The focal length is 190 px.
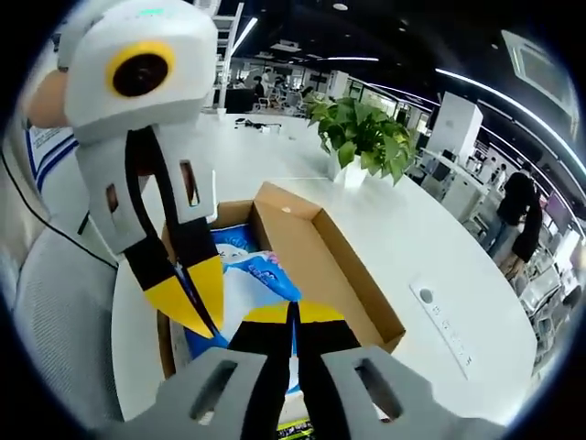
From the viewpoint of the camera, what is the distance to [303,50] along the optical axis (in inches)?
175.34

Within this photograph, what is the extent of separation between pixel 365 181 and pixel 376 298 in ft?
1.831

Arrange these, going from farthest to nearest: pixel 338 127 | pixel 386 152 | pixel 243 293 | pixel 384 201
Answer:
pixel 384 201 > pixel 338 127 > pixel 386 152 > pixel 243 293

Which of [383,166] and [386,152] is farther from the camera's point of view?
[383,166]

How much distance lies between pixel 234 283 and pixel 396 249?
0.428 m

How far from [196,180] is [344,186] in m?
0.596

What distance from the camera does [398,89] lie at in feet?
14.730

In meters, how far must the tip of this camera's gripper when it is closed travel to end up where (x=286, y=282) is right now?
0.025

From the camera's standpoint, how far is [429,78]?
10.175ft

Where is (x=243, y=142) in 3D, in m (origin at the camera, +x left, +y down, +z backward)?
(0.231, -0.342, -0.825)

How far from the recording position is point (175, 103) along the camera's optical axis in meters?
0.066

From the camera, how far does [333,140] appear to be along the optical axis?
54.5 centimetres

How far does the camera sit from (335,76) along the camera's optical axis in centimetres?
510.2

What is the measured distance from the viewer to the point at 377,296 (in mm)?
270

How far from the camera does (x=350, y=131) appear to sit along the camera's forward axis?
0.491 m

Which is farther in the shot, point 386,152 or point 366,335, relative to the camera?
point 386,152

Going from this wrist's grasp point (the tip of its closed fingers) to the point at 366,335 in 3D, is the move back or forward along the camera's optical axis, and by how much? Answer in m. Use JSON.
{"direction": "forward", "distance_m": 0.102}

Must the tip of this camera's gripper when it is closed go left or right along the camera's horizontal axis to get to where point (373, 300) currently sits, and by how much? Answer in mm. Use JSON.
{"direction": "right", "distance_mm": 118}

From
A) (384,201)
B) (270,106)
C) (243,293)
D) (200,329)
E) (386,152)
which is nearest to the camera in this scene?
(200,329)

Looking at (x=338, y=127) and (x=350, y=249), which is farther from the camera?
(x=338, y=127)

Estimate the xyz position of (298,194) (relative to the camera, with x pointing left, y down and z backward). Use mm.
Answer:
(-16, -62, -544)

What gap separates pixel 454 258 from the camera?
1.459ft

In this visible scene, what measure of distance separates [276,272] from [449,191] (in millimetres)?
3133

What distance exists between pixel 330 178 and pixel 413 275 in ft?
1.390

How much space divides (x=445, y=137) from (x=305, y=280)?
17.997 feet

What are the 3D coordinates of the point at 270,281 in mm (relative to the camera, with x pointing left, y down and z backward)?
(17, 50, -141)

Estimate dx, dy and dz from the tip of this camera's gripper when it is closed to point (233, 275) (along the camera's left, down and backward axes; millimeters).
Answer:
(56, -11, -8)
